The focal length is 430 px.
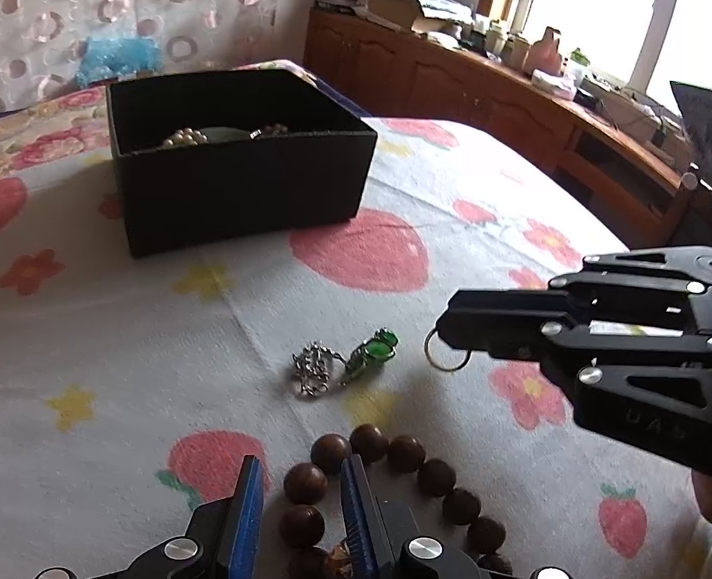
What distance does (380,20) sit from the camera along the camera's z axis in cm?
161.4

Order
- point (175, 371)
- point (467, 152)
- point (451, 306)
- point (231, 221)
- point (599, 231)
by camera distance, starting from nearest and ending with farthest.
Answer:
point (175, 371) → point (451, 306) → point (231, 221) → point (599, 231) → point (467, 152)

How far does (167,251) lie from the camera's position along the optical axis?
19.3 cm

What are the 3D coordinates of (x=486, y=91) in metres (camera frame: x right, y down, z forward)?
(0.471, -0.708, 1.337)

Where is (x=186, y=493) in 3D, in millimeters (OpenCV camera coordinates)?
(-53, 64, 116)

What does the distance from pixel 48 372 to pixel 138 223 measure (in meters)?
0.078

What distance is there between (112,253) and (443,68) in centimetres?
158.0

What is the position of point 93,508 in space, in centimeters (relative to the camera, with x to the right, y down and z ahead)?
(-8.3, 6.7, 10.2)

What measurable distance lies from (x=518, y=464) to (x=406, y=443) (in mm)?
55

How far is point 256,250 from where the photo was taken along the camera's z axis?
0.684 ft

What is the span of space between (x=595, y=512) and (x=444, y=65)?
1.625 m

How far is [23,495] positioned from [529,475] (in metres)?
0.191

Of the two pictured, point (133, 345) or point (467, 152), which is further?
point (467, 152)

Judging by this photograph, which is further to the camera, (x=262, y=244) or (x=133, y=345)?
(x=262, y=244)

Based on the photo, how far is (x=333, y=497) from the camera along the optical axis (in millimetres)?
127

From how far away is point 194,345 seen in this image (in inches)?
6.23

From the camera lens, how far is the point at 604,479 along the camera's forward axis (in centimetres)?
15.7

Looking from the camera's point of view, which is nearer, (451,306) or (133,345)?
(133,345)

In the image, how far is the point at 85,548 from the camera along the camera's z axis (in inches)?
3.60

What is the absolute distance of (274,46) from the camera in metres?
1.929

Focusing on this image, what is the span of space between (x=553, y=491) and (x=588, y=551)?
0.031 meters

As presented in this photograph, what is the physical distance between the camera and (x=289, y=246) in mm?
217

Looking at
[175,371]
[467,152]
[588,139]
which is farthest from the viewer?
[588,139]
